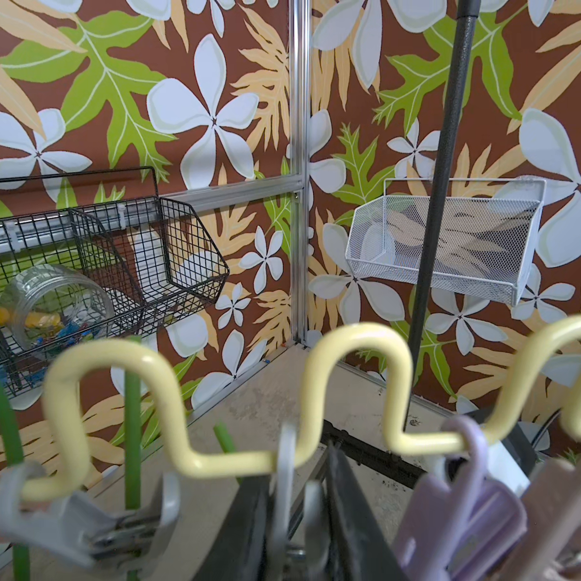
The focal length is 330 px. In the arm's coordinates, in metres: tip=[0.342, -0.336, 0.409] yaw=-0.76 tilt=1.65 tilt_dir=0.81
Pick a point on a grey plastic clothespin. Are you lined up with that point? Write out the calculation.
Grey plastic clothespin: pixel (285, 467)
Going straight down, the gripper lands at: (302, 469)
Error right in the image ≈ -0.004 m
Error up in the image ≈ -0.010 m
Image right, in the arm's axes = (cos(yaw), sin(yaw)) = (cos(-0.76), sin(-0.76)) = (0.725, -0.689)
Image up, in the arm's axes = (-sin(yaw), cos(yaw)) = (0.689, 0.725)
Move = error right × image right + error up × image up = -0.004 × (0.725, -0.689) + (-0.010) × (0.689, 0.725) = (-0.010, -0.004) m
Target = tip + move = (0.342, -0.336) + (-0.010, -0.004) = (0.332, -0.340) m
Length of the move = √((-0.010)² + (-0.004)²) = 0.011 m
Lined up (within 0.02 m)? 0.011 < 0.02, so yes
